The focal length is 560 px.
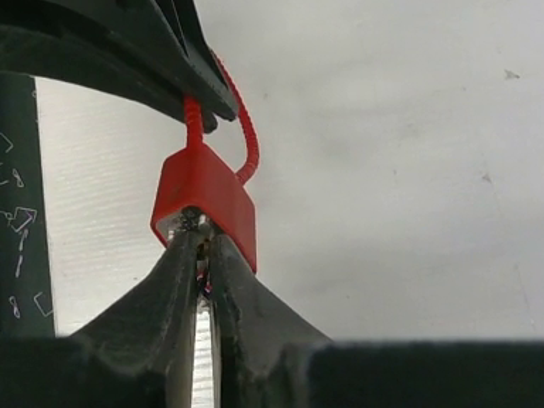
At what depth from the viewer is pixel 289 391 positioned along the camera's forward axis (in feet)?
0.12

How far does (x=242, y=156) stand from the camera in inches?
11.98

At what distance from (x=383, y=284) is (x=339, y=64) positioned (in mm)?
123

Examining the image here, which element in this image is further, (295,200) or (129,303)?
(295,200)

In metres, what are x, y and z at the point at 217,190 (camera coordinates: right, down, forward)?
(-0.016, -0.004, 0.159)

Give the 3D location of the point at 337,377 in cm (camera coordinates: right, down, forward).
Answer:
(0.4, 1.0, 3.4)

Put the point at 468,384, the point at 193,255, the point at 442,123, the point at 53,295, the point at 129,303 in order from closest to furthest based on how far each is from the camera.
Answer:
the point at 468,384 → the point at 129,303 → the point at 193,255 → the point at 53,295 → the point at 442,123

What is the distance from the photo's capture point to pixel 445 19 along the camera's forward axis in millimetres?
324

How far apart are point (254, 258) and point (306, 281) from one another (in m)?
0.13

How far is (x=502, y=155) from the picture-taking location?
0.31 meters

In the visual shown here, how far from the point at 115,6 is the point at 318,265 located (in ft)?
0.60

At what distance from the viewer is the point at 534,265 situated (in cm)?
29.5

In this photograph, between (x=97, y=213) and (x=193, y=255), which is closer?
(x=193, y=255)

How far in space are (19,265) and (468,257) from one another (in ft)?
0.80

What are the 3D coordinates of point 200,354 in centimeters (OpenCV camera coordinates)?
(-3.7, 7.6, 28.2)

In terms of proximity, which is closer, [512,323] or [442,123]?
[512,323]

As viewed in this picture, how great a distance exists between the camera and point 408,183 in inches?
11.93

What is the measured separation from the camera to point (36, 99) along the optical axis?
0.31m

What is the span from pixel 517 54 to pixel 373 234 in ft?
0.43

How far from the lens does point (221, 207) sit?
0.15 metres

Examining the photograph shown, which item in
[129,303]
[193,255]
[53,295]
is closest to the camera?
[129,303]

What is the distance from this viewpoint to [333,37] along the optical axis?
32.0 cm

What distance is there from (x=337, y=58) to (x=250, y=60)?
1.96 inches
